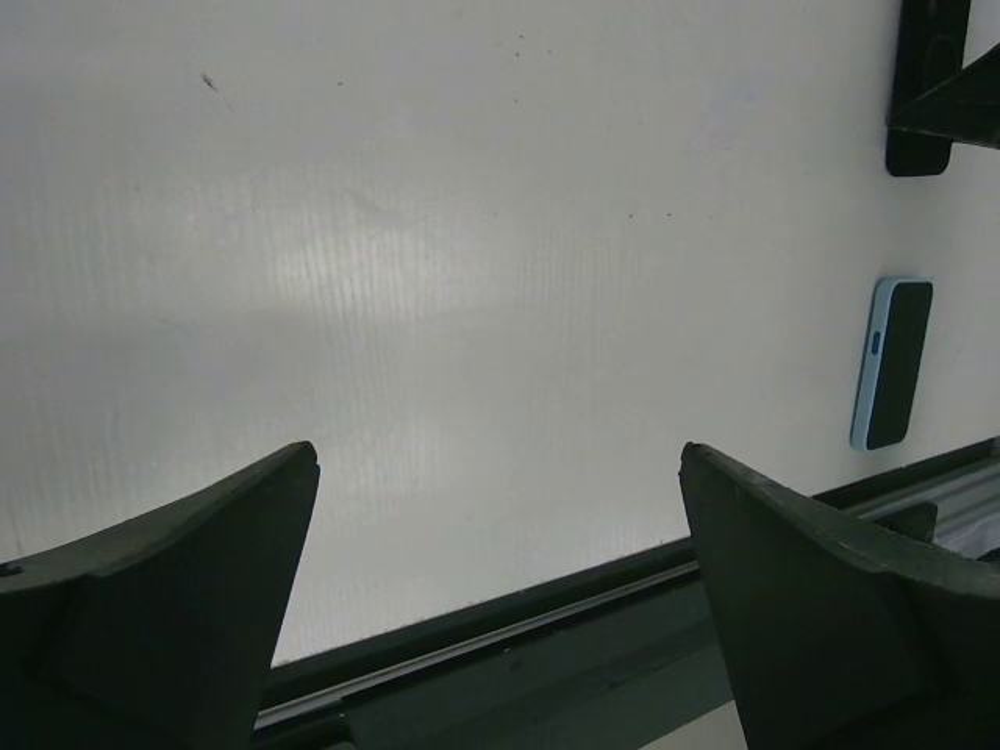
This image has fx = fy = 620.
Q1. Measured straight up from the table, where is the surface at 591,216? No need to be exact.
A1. 0.00m

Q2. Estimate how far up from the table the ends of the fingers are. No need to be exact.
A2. 0.16m

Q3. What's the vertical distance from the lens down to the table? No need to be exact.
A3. 0.28m

